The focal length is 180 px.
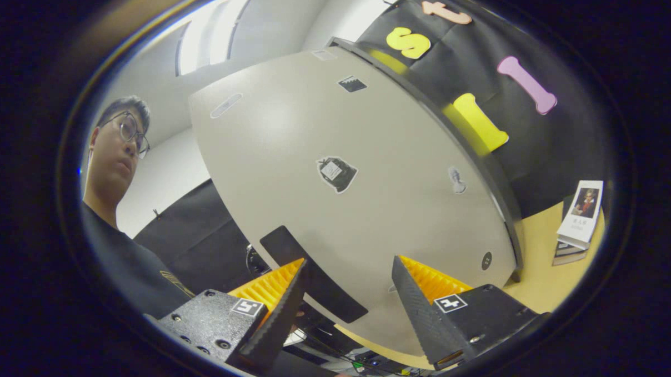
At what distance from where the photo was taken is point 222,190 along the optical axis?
0.164 metres

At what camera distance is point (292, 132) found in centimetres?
18.8

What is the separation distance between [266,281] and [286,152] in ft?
0.454

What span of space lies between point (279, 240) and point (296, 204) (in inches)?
1.66

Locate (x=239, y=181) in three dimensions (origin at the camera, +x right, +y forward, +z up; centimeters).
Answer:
(-9.8, 16.9, 1.0)

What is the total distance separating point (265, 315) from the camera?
0.211 ft

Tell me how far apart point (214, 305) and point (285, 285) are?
52mm

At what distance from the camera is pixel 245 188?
168mm

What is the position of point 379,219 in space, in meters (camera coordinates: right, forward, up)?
(0.044, 0.178, -0.034)

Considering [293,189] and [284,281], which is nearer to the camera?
[284,281]

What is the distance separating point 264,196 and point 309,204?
4.5 cm

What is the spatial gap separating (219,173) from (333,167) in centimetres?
12.3

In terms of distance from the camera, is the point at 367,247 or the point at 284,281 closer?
the point at 284,281

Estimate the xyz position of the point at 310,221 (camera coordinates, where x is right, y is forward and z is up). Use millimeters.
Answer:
(-24, 168, -34)

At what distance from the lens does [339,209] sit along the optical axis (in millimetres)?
175

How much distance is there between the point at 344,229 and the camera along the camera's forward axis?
0.561ft

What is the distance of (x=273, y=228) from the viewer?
0.532 feet

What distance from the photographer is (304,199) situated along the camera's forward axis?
17.3cm

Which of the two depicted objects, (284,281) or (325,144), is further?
(325,144)

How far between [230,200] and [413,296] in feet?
0.607

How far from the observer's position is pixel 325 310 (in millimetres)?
149
